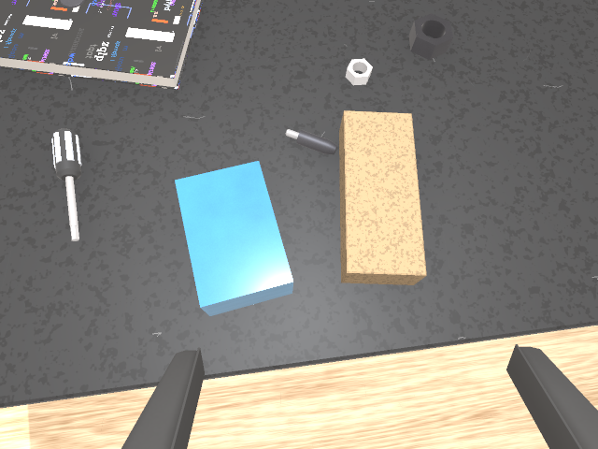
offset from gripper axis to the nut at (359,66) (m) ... 0.037 to the right, 0.034 up
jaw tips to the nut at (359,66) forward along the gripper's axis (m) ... 0.289
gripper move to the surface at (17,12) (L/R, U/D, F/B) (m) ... 0.255 to the left, 0.075 up, 0.309 forward
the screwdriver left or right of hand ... left
